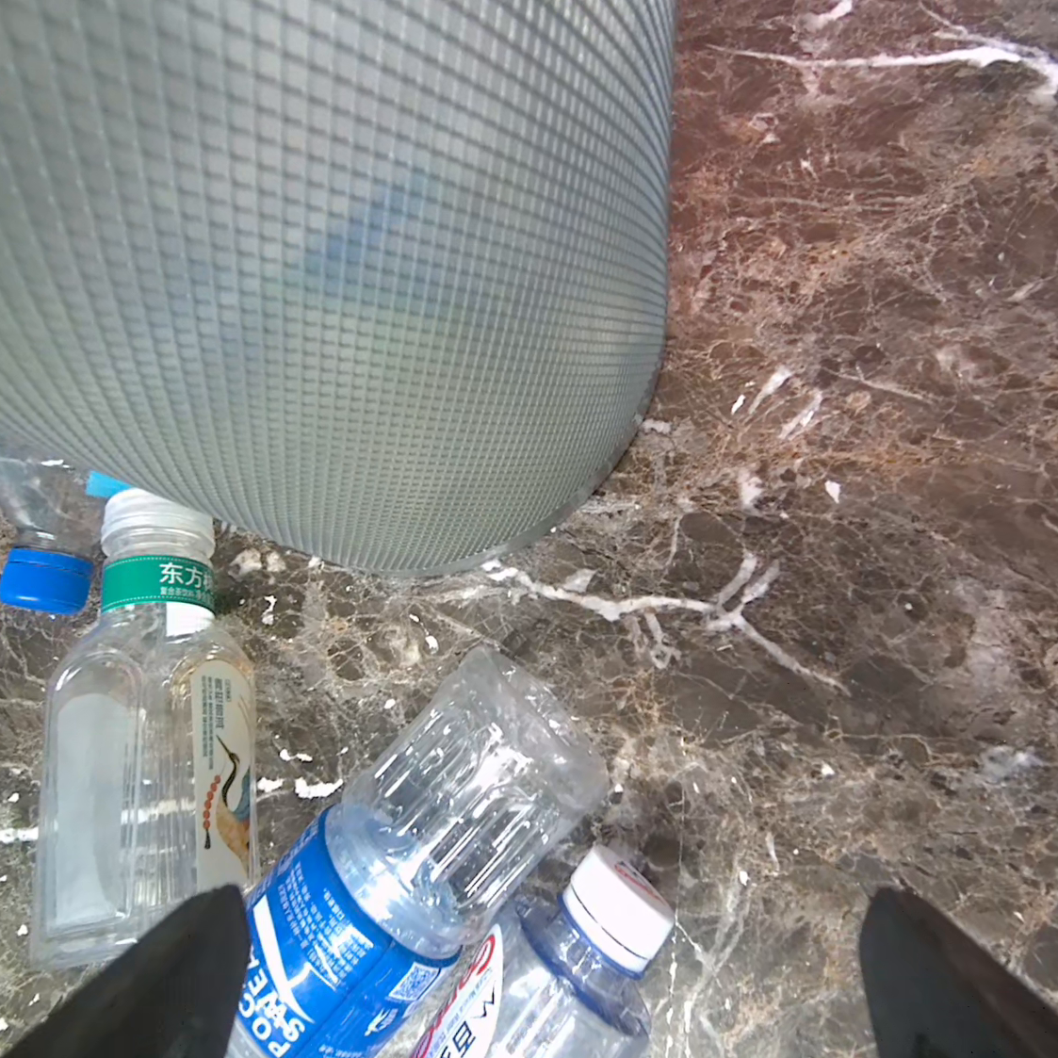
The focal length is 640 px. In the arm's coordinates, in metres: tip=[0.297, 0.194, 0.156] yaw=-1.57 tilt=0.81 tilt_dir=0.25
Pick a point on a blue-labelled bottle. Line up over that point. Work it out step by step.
Blue-labelled bottle: pixel (390, 886)
Going straight down, the gripper lands at: (642, 841)
Gap right in the picture ≈ -0.066 m
Gap up in the picture ≈ -0.008 m
Picture right, in the arm's axes = (cos(yaw), sin(yaw)) = (cos(-1.57), sin(-1.57)) = (0.001, -1.000)
Picture up, in the arm's axes = (-sin(yaw), cos(yaw)) = (1.000, 0.001)
Move = gap right × picture right + gap up × picture up = -0.066 × (0.001, -1.000) + (-0.008) × (1.000, 0.001) = (-0.008, 0.066) m
New position = tip + move = (0.297, 0.194) + (-0.008, 0.066) = (0.289, 0.260) m
Length of the move = √((-0.008)² + 0.066²) = 0.066 m
Lined up before moving (within 0.02 m)? 0.066 ≥ 0.02, so no
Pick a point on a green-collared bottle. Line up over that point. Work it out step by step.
Green-collared bottle: pixel (145, 819)
Going straight down, the gripper lands at: (642, 841)
Gap right in the picture ≈ -0.159 m
Gap up in the picture ≈ 0.008 m
Picture right, in the arm's axes = (cos(yaw), sin(yaw)) = (cos(-1.57), sin(-1.57)) = (0.001, -1.000)
Picture up, in the arm's axes = (-sin(yaw), cos(yaw)) = (1.000, 0.001)
Move = gap right × picture right + gap up × picture up = -0.159 × (0.001, -1.000) + 0.008 × (1.000, 0.001) = (0.008, 0.159) m
New position = tip + move = (0.297, 0.194) + (0.008, 0.159) = (0.305, 0.353) m
Length of the move = √(0.008² + 0.159²) = 0.159 m
Lined up before moving (within 0.02 m)? 0.159 ≥ 0.02, so no
